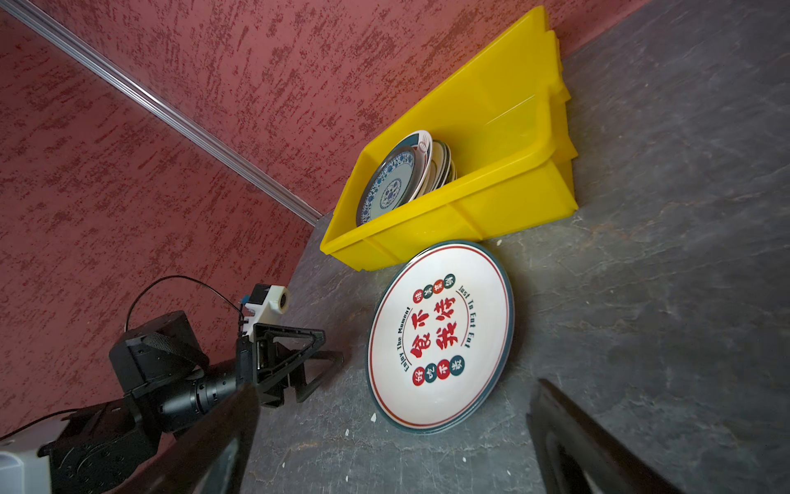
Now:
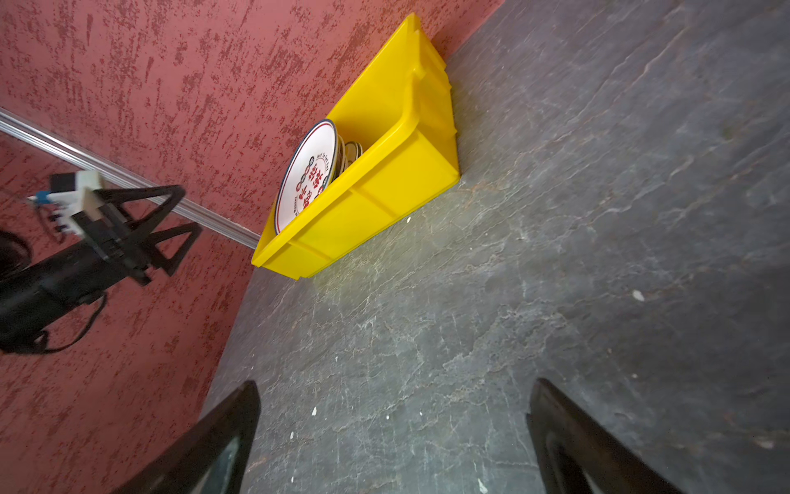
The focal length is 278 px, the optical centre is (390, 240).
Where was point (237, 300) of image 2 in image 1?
[288, 269]
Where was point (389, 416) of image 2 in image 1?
[466, 459]
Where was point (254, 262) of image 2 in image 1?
[323, 249]
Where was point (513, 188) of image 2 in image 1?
[656, 245]
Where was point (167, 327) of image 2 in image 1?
[227, 285]
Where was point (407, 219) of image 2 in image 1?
[498, 241]
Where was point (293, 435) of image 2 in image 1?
[348, 432]
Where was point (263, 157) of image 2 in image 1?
[334, 137]
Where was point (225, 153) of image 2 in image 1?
[298, 128]
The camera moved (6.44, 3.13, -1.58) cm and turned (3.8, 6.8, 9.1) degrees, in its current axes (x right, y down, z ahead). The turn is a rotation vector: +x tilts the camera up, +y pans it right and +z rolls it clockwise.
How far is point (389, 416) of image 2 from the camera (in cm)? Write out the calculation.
In image 1: (466, 459)
Lens distortion: small, but non-square pixels can throw off triangulation
Estimated depth: about 24.1 cm
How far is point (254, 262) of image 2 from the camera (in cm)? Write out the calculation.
In image 1: (323, 249)
Lens distortion: small
Corrected for the turn = (323, 249) rotated by (-3.8, -6.8, -9.1) degrees = (290, 282)
Parallax in x = 290 - 254 = 36 px
Pixels from centre = 290 - 390 = -100 px
Depth = (focal length * move right - pixels from centre * move ahead) / parallax = (278 * 6.44 - (-100) * (-1.58)) / 36 = (1790.32 - 158) / 36 = 1632.32 / 36 = 45.3 cm
